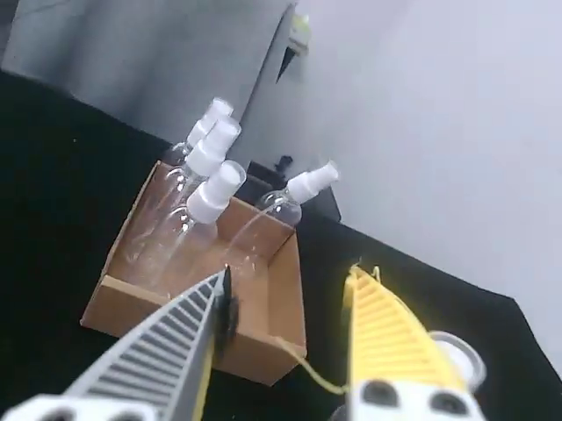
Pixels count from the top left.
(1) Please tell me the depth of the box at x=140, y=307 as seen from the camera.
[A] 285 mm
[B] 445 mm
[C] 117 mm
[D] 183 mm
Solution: [A]
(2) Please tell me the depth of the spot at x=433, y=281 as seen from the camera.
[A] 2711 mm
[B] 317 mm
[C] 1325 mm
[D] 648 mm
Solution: [D]
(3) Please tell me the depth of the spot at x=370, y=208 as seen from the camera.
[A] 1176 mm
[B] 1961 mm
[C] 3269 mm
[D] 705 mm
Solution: [A]
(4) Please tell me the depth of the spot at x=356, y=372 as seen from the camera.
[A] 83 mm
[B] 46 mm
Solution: [A]
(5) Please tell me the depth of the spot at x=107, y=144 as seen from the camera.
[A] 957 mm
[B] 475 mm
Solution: [B]
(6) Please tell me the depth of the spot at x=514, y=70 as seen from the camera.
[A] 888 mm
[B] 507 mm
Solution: [A]
